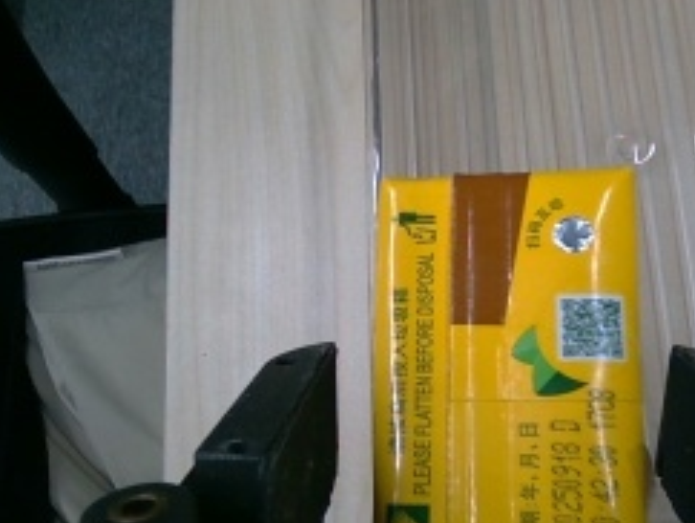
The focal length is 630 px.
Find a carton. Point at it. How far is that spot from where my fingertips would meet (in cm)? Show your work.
Where the fingertips would meet: pixel (488, 378), depth ≈ 11.2 cm
Carton: pixel (512, 377), depth ≈ 8.9 cm
Ahead = object depth - fingertip depth = 8.9 - 11.2 = -2.3 cm
Right of the fingertips ≈ 0.2 cm
Down from the fingertips ≈ -0.1 cm
Distance = √(ahead² + right² + down²) = √((-2.3)² + 0.2² + (-0.1)²) = 2.3 cm
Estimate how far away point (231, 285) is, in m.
0.217
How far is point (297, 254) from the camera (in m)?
0.218
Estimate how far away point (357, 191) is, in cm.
22.2
